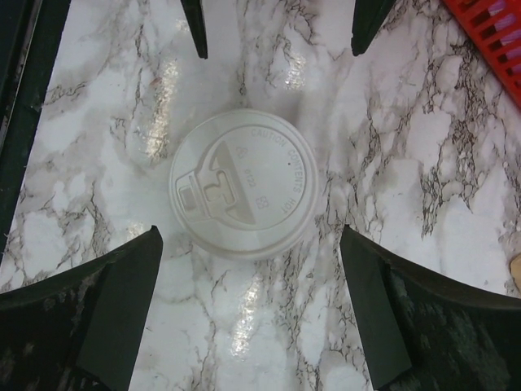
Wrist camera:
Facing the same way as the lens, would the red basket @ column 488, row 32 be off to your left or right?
Right
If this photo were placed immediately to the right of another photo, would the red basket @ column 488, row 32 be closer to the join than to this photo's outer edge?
No
